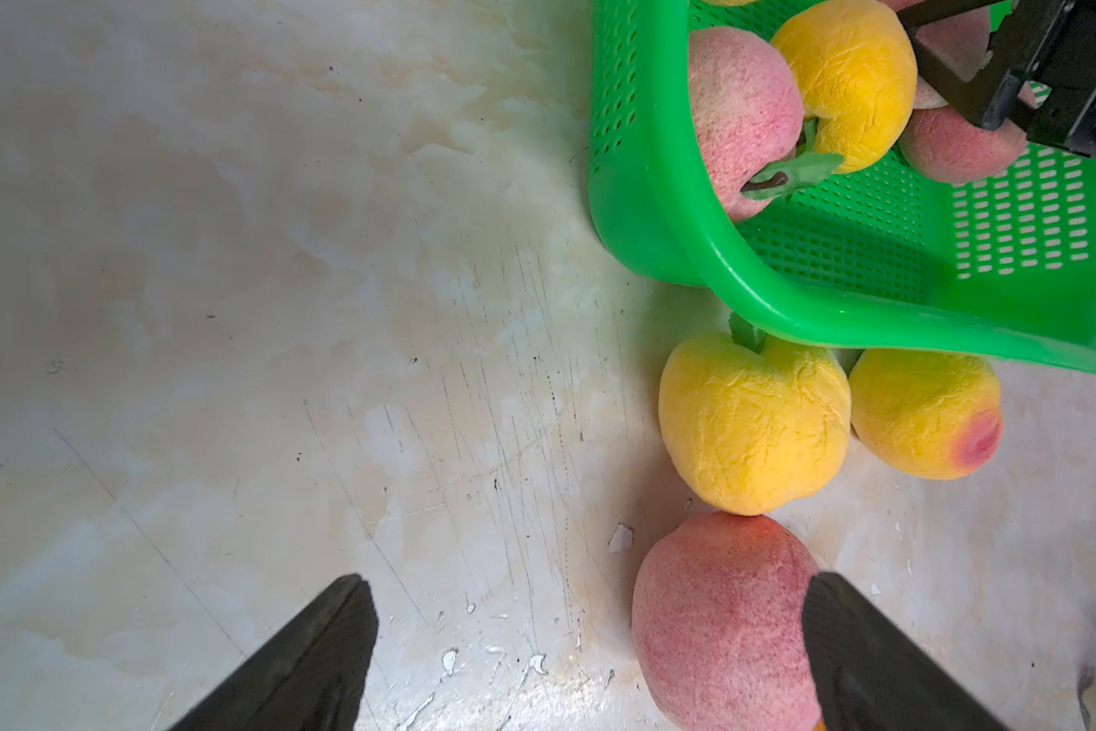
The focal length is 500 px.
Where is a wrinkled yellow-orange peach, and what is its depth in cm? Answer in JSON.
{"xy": [752, 413], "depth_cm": 17.8}
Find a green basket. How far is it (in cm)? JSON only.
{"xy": [891, 258], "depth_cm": 34.2}
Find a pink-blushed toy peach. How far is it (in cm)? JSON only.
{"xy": [722, 580], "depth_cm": 17.5}
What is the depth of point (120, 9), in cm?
14.7
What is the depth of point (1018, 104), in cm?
23.3
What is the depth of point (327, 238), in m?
0.17
